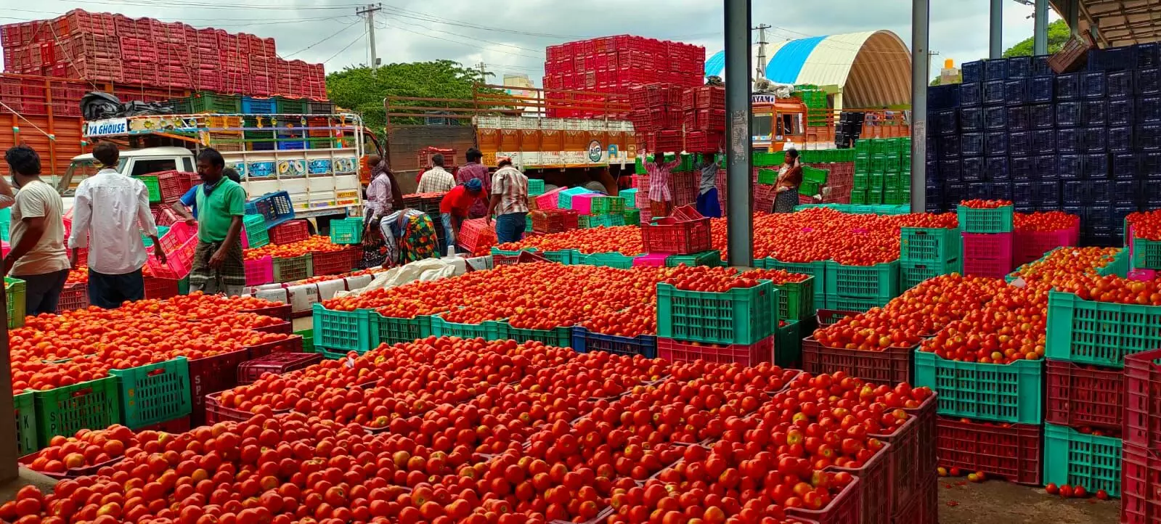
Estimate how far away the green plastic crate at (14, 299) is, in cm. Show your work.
Edge pixels: (13, 277), (15, 328)
True span ≈ 36.5 cm
Span in pixels = √((15 - 13)² + (328 - 277)²) = 51 px
Focal length ≈ 860 px
Distance from the camera = focal length × true span / span in pixels = 860 × 36.5 / 51 = 615.5 cm
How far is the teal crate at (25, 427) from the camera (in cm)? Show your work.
Edge pixels: (23, 392), (29, 454)
True span ≈ 30.4 cm
Span in pixels = √((29 - 23)² + (454 - 392)²) = 62 px
Distance from the camera = focal length × true span / span in pixels = 860 × 30.4 / 62 = 421.7 cm
